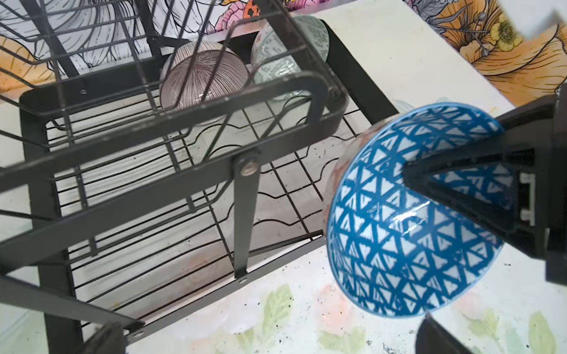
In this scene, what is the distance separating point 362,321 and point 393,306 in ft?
0.529

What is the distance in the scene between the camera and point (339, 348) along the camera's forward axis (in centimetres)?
31.6

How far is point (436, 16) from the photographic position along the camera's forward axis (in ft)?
2.127

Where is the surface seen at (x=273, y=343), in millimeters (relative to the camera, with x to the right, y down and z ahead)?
(-12, 161, 309)

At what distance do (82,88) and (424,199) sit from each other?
0.389 metres

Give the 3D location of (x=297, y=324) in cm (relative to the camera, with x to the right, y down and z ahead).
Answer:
(1.4, 14.7, 32.0)

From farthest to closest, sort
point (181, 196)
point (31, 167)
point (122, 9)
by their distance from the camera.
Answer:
1. point (122, 9)
2. point (181, 196)
3. point (31, 167)

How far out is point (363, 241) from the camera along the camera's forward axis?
211 millimetres

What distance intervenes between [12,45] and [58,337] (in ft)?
1.212

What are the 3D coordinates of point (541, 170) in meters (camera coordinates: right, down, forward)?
(0.117, -0.003, 0.139)

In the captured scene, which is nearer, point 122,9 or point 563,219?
point 563,219

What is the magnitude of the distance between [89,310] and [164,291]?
0.528 feet

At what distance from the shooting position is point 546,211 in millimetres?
145

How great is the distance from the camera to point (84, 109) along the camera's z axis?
37.6 centimetres

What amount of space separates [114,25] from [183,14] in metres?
0.106

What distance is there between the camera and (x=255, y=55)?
1.260 feet

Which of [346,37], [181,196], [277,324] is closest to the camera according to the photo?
[181,196]

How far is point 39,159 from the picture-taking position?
0.074 meters

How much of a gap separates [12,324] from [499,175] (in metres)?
0.431

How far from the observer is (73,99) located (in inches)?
14.00

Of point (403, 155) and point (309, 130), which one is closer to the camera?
point (309, 130)

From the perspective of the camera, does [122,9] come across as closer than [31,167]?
No

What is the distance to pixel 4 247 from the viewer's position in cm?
9.0
